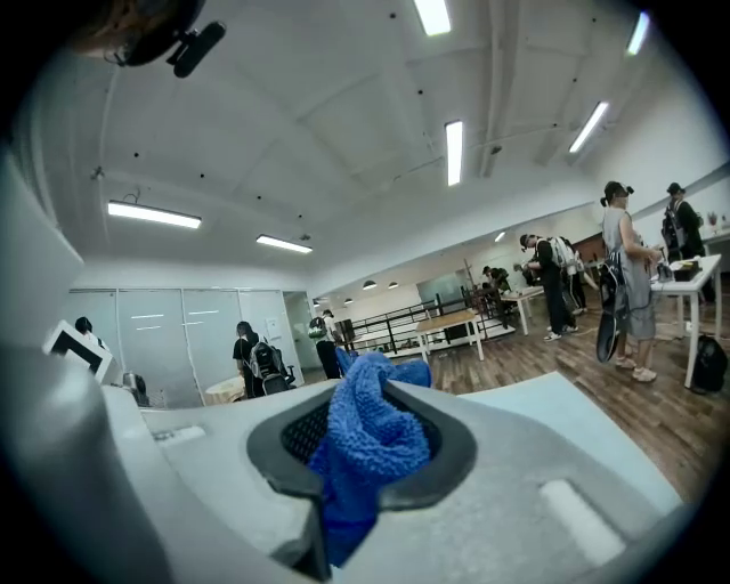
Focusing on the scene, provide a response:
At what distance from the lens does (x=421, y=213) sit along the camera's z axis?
365.5 centimetres

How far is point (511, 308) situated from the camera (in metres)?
3.865

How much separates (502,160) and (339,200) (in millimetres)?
3653

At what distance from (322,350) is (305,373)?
1514 mm

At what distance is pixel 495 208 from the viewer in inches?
118.93

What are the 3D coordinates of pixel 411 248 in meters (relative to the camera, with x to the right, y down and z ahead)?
(0.996, -1.055, 3.804)

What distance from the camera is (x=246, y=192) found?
2322 mm

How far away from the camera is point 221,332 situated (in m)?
2.518

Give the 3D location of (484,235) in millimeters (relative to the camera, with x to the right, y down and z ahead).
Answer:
(2513, -1266, 3199)

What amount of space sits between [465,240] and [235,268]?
492.0 centimetres

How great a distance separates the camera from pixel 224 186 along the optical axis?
199.2 centimetres

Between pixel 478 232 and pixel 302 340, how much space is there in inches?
196.77

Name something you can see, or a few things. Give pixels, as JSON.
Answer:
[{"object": "cloth", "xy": [367, 438]}]

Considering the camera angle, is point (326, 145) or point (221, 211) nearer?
point (326, 145)

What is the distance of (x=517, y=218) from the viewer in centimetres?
284.2

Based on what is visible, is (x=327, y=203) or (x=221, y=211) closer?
(x=221, y=211)

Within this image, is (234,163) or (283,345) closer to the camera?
(234,163)

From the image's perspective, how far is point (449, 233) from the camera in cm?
345.7
